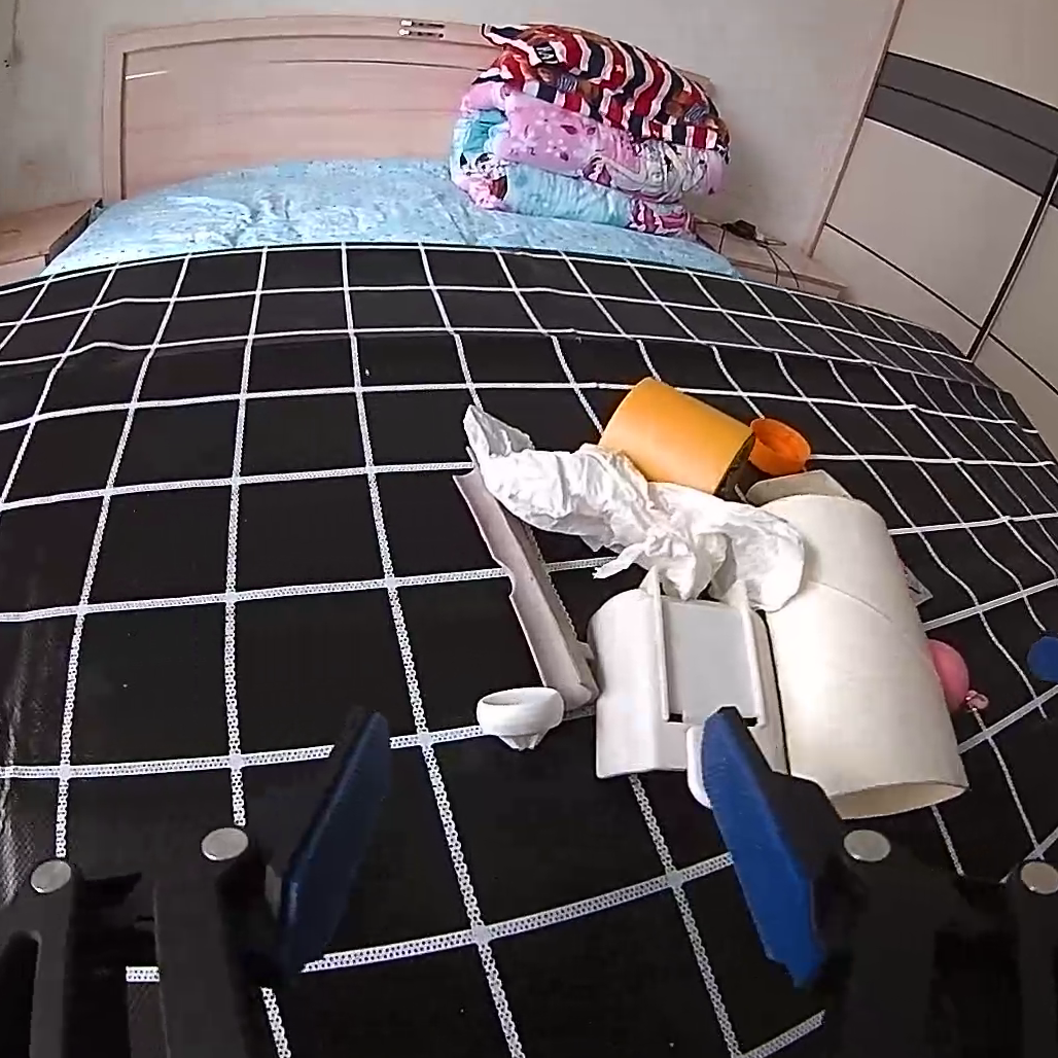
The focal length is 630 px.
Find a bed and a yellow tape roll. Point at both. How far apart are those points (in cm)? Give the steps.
Bed: at (13, 498), depth ≈ 16.8 cm
Yellow tape roll: at (673, 436), depth ≈ 19.3 cm
Difference across the image ≈ 23.3 cm
Depth difference = 19.3 − 16.8 = 2.5 cm
Total distance = √(difference across the image² + depth difference²) = √(23.3² + 2.5²) = 23.4 cm
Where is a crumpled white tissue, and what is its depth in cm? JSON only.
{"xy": [632, 503], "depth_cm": 18.3}
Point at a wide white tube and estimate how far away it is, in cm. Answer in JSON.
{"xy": [858, 642], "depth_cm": 15.9}
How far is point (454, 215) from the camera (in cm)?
122.8
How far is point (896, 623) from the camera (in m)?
0.165
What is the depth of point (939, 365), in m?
0.451
